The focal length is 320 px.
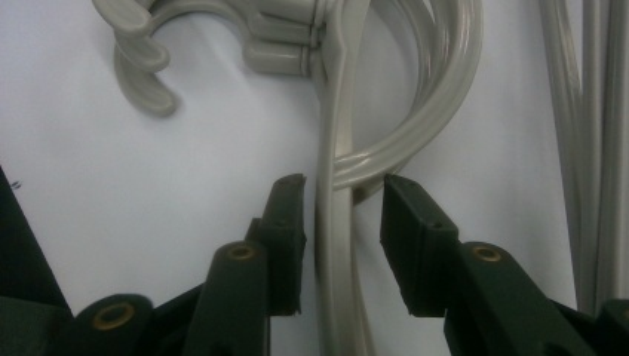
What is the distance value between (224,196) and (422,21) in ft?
0.36

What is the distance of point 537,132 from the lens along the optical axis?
0.14m

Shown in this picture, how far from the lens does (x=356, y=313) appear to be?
85 millimetres

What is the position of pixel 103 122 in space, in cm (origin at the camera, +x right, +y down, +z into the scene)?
(-8.4, -2.3, 12.7)

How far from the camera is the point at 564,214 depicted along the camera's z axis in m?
0.13

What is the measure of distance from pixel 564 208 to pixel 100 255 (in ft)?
0.59

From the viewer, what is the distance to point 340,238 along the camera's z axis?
88 mm

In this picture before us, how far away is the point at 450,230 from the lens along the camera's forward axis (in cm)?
7.1

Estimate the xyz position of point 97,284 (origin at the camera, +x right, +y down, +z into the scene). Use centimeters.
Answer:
(-7.6, 3.7, 11.2)

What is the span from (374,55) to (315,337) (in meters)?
0.12

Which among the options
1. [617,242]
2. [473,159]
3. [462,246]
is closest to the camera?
[462,246]

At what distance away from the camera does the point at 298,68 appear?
0.13 meters

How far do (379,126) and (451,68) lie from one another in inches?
1.38

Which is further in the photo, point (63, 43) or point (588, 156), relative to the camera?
point (63, 43)

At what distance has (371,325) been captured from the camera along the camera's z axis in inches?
4.48

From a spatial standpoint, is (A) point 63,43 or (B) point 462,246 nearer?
(B) point 462,246

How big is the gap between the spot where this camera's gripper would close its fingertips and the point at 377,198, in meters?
0.02

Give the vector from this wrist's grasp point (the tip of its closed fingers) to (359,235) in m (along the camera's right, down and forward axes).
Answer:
(0.009, 0.013, 0.009)

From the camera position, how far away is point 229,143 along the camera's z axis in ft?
0.42

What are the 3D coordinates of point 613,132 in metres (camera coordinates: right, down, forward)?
(0.098, -0.015, 0.104)

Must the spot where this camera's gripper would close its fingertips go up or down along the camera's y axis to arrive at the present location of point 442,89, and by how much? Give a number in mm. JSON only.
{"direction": "up", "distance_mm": 39}

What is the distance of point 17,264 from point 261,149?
95 mm

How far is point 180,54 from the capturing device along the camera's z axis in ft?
0.45

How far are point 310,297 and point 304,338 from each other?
0.01 meters

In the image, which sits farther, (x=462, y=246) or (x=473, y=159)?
(x=473, y=159)

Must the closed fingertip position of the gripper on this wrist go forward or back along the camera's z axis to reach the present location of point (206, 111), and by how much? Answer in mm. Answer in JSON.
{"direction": "forward", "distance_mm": 19}

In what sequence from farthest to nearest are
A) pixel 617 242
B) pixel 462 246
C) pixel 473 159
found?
pixel 473 159 → pixel 617 242 → pixel 462 246
